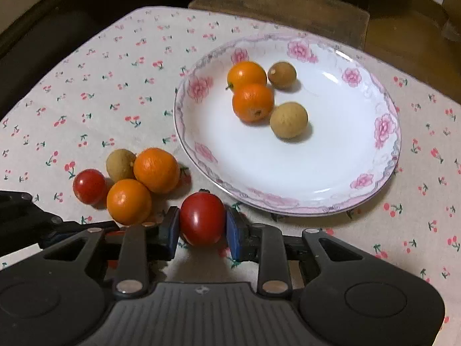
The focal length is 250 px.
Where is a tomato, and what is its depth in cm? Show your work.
Pixel: (202, 215)
Endpoints: (202, 190), (202, 245)
Size in the image = 245 - 190 = 55 px
Real size ≈ 3.2 cm
Depth = focal length * real size / size in the image = 250 * 3.2 / 55 = 14.5 cm
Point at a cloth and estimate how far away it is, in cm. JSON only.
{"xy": [108, 97], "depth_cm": 25.1}
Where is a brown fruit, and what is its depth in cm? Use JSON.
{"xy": [281, 74], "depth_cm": 20.4}
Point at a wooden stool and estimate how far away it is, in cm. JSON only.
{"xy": [261, 0], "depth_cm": 33.5}
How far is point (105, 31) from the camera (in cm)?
34.4
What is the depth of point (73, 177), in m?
0.205
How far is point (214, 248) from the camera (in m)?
0.162
